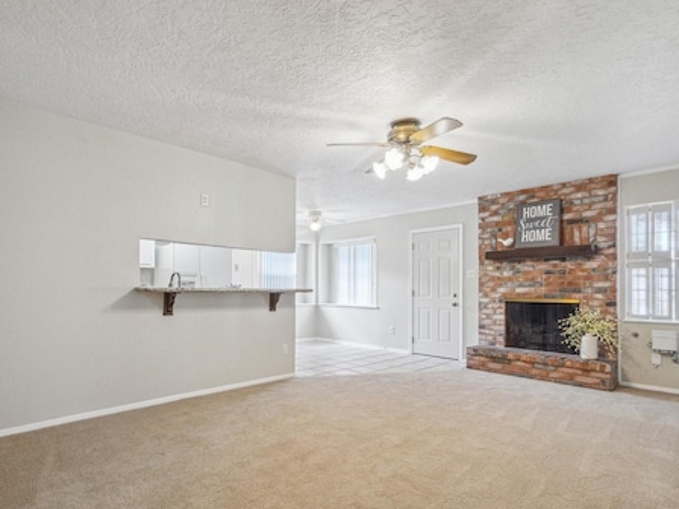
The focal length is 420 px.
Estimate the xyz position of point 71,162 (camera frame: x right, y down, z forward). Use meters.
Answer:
(-2.30, -0.78, 3.51)

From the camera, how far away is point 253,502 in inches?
84.3

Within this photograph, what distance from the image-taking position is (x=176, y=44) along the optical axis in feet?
8.35

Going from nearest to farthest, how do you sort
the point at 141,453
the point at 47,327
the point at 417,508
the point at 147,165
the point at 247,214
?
the point at 417,508
the point at 141,453
the point at 47,327
the point at 147,165
the point at 247,214

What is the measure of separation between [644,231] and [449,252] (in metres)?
2.62

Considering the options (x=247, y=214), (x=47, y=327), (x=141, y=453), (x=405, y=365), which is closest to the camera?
(x=141, y=453)

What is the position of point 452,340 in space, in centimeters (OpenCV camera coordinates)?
(184, 143, 701)

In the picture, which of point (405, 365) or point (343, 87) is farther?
point (405, 365)

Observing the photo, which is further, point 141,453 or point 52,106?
point 52,106

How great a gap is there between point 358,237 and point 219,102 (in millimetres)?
5568

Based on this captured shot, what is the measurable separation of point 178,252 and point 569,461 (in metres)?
3.79

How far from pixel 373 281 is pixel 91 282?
5.70m

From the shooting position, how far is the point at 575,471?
105 inches

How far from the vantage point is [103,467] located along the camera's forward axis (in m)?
2.50

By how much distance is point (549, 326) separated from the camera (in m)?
5.91

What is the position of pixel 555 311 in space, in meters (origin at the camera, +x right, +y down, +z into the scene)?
(2.90, 0.79, 5.87)

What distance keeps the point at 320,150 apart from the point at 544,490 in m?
3.45

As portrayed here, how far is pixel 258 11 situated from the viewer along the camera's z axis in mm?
2276

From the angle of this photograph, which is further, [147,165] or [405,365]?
[405,365]

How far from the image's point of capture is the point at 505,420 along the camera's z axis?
3.71 metres

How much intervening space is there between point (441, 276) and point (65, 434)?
578 cm

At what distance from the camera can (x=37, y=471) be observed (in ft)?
7.90

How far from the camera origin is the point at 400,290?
7835 mm
